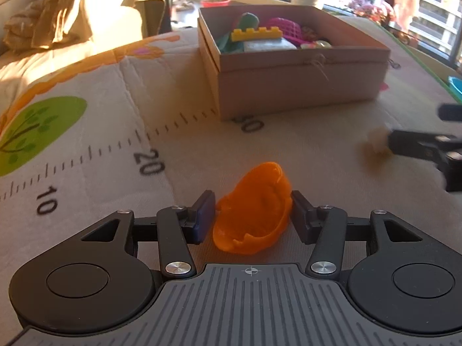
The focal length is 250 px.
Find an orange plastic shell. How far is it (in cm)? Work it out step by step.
Position in the image: (253, 212)
Edge pixels: (218, 249), (289, 180)
Span in the image = √((289 - 218)² + (249 - 180)²) = 99 px
Actual span ≈ 5.6 cm
Distance = focal length · actual span / span in the image = 250 · 5.6 / 99 = 14.1 cm
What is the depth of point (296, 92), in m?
0.241
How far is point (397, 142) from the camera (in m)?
0.153
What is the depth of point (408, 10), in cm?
155.2
